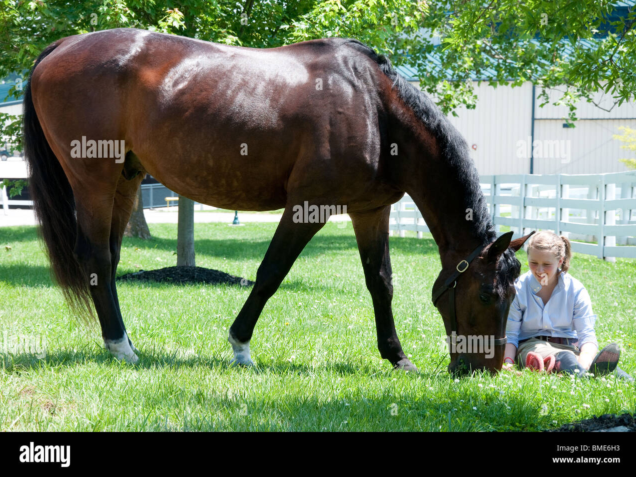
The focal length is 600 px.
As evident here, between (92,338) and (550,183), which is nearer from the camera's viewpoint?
(92,338)

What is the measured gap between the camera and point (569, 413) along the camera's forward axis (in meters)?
3.31

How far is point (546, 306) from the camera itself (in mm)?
4518

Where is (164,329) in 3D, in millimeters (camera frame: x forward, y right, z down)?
(5285, -1348, 799)

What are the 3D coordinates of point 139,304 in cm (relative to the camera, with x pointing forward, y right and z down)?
(664, -196, 73)

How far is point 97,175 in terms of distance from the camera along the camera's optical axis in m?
4.26

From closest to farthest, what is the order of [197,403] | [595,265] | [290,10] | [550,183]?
[197,403]
[290,10]
[595,265]
[550,183]

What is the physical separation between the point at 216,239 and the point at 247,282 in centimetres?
830

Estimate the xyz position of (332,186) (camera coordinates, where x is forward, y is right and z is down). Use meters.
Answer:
(3.87, 0.09, -0.33)

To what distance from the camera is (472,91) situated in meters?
15.4

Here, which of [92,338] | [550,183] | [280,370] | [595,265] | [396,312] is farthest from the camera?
[550,183]

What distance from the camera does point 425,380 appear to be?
3.92 meters

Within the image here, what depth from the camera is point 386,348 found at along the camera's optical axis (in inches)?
176

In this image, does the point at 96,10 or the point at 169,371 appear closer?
the point at 169,371

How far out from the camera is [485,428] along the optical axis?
313cm

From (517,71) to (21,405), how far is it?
46.9 feet

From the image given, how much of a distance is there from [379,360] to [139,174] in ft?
7.80

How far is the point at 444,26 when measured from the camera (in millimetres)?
15655

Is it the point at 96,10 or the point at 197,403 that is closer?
the point at 197,403

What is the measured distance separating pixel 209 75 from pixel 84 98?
906 millimetres

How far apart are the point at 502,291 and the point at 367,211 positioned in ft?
3.59

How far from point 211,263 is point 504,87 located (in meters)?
27.0

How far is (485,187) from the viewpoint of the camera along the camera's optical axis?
1727cm
